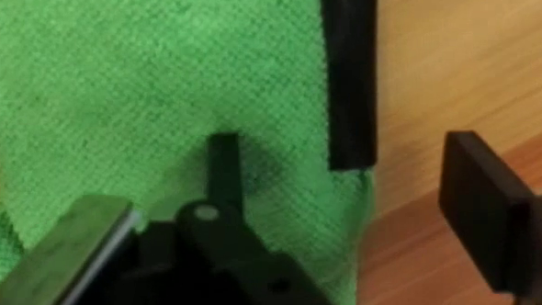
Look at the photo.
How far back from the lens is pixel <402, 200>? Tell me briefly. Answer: Around 7.8 in.
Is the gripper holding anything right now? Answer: Nothing is clearly held.
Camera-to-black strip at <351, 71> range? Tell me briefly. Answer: I'd estimate 6.6 in.
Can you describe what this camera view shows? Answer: A piece of textured green fabric lies on a wooden surface, with a black strip along part of its edge. Dark gripper parts reach in from the bottom, and another dark, blocky shape is at the right edge. The image is rather blurry.
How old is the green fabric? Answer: I can't tell its age from this photo.
